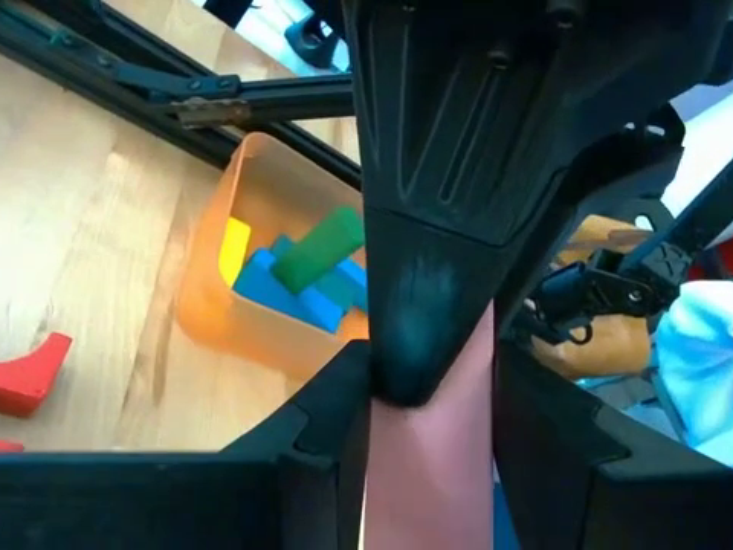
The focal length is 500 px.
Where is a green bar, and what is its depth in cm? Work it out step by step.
Position in the image: (332, 242)
Edge pixels: (307, 234), (333, 264)
Size in the image = sqrt((333 - 307)**2 + (264 - 234)**2) = 40 px
Real size ~ 2.4 cm
Depth = focal length * real size / size in the image = 500 * 2.4 / 40 = 30.0 cm
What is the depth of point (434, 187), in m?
0.09
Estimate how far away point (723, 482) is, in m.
0.04
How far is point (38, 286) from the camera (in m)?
0.24
